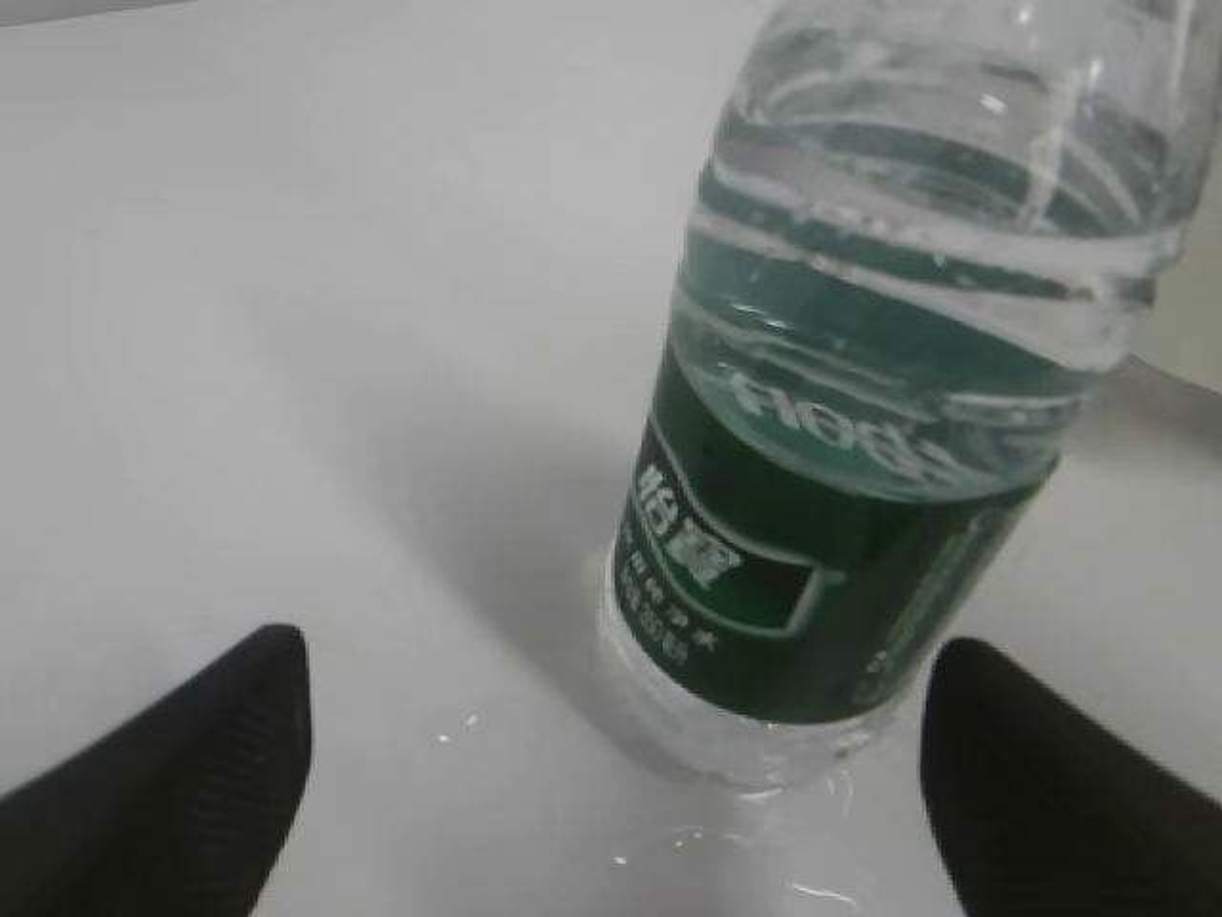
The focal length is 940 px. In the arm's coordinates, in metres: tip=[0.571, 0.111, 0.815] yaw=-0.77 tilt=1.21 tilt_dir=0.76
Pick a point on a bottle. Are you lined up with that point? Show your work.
Bottle: at (846, 501)
Going straight down, the gripper lands at: (596, 825)
Error right in the picture ≈ 0.023 m
Error up in the picture ≈ 0.007 m
Picture right, in the arm's axes = (cos(yaw), sin(yaw)) = (cos(-0.77), sin(-0.77)) = (0.718, -0.696)
Picture up, in the arm's axes = (-sin(yaw), cos(yaw)) = (0.696, 0.718)
Move = error right × picture right + error up × picture up = 0.023 × (0.718, -0.696) + 0.007 × (0.696, 0.718) = (0.021, -0.011) m
Target = tip + move = (0.571, 0.111) + (0.021, -0.011) = (0.592, 0.100) m
Distance to move = √(0.021² + (-0.011)²) = 0.024 m
Lined up (within 0.02 m)? 0.024 ≥ 0.02, so no
